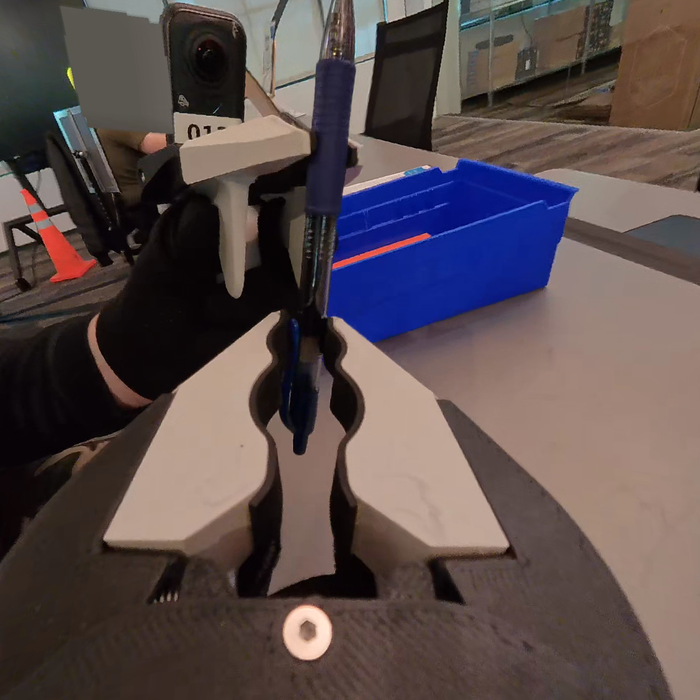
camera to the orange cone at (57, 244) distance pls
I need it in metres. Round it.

approx. 3.01 metres

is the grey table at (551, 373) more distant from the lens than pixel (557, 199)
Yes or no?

no

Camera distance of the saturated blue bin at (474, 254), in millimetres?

approx. 401 millimetres

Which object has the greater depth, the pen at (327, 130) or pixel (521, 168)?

pixel (521, 168)

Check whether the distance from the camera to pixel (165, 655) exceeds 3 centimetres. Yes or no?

yes

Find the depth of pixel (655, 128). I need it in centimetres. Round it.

approx. 293 centimetres

